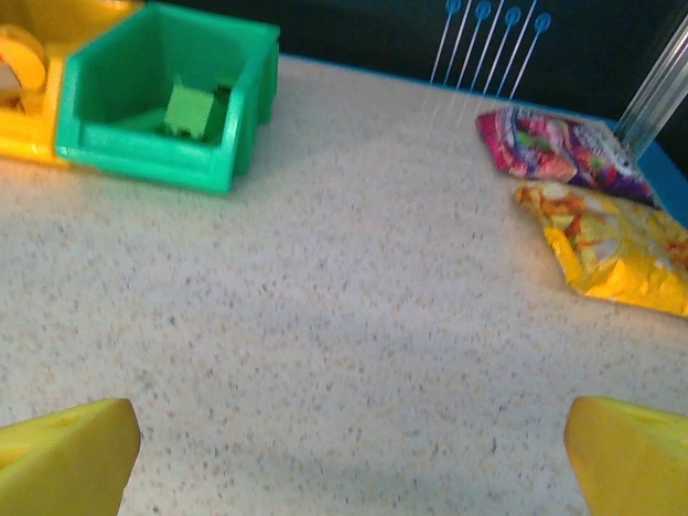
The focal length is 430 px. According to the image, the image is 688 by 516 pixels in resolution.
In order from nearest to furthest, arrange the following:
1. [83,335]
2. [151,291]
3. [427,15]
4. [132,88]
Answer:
[83,335]
[151,291]
[132,88]
[427,15]

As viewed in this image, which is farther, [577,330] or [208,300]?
[577,330]

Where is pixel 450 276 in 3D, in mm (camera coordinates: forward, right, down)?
(311, 77, 13)

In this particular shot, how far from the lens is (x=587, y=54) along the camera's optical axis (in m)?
0.54

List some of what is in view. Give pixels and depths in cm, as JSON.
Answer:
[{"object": "yellow bin", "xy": [23, 143], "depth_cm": 28.5}]

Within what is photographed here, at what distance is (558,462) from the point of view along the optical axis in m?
0.23

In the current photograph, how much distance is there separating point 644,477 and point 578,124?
470 mm

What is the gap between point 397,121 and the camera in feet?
1.53

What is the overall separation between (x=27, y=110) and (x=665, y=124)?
685 millimetres

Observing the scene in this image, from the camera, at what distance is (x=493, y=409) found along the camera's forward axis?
0.790ft

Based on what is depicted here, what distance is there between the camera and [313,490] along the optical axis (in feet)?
0.65

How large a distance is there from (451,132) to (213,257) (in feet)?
0.98

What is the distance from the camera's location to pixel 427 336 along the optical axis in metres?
0.27

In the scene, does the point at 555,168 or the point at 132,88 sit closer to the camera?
the point at 132,88

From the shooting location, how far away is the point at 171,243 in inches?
11.56

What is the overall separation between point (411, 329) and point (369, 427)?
7.2 centimetres

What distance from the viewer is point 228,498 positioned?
19.1 cm

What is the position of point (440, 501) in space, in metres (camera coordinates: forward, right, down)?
(0.203, 0.046, 0.115)
